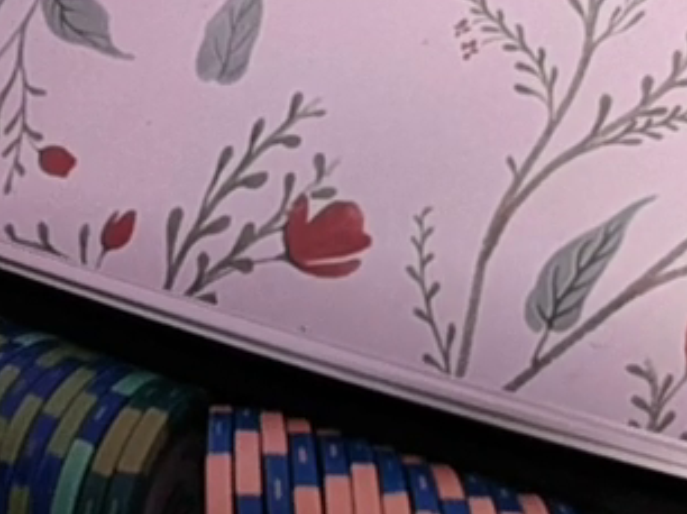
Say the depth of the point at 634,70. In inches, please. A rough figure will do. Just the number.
5
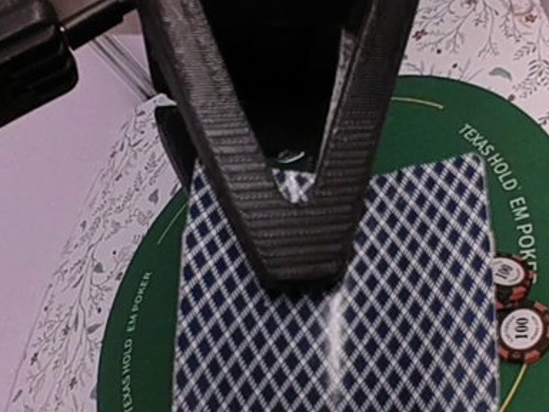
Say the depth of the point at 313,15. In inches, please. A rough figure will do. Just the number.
4
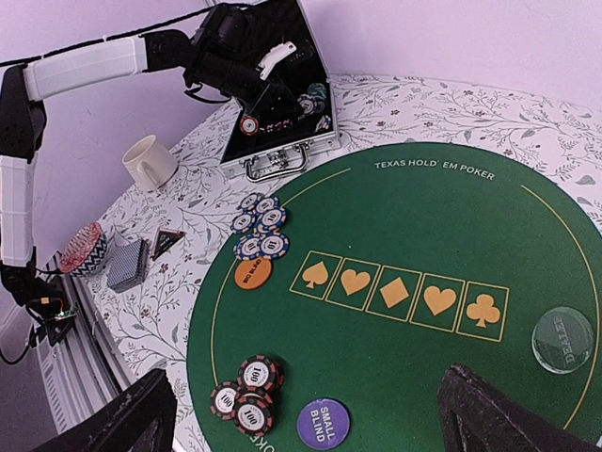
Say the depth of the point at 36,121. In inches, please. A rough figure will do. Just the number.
13
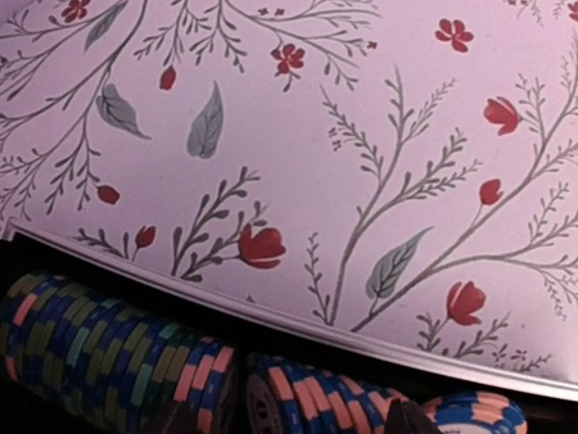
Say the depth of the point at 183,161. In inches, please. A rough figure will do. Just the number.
6
